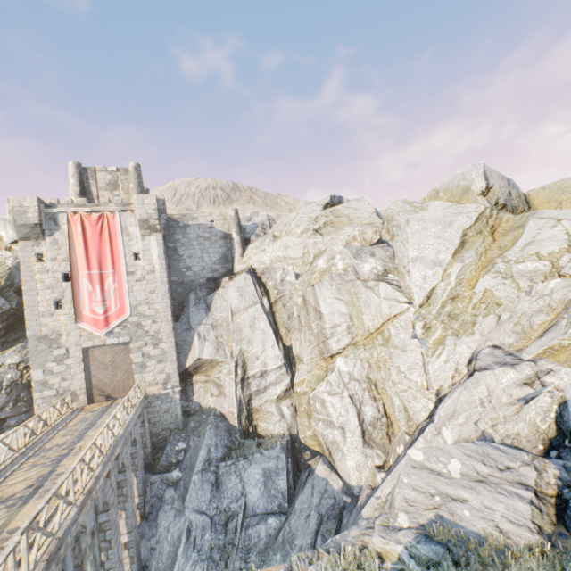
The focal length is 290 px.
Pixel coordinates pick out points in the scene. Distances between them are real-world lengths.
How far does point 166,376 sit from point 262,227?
15.9m

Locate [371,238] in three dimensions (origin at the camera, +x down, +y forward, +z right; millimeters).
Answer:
(-3632, 22141, 6677)

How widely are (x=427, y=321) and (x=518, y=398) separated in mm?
5840

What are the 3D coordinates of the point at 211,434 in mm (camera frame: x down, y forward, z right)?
(10182, 19453, -5076)

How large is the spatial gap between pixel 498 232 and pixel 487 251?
62.4 inches

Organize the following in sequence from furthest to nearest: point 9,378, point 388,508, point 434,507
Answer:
point 9,378 > point 388,508 > point 434,507

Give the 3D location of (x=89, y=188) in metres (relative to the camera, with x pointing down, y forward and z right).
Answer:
(-8.66, 25.55, -17.52)

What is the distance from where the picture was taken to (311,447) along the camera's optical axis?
59.2 feet

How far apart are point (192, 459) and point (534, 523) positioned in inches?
709

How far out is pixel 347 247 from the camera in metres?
20.6

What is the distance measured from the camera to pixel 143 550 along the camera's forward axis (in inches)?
628

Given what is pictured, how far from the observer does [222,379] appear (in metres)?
21.5

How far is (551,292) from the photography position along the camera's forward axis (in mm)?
11789

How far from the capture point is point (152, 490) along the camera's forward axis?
1808cm

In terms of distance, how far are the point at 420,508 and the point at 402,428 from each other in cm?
837

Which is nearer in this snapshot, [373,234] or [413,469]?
[413,469]

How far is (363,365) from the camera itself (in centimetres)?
1659

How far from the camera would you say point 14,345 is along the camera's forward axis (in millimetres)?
20188

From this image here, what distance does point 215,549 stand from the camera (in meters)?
15.1

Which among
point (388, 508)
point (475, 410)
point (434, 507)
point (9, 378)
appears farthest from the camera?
point (9, 378)

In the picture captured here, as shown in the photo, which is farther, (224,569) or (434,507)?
(224,569)

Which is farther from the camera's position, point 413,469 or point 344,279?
point 344,279

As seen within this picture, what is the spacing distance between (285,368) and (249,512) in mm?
8372
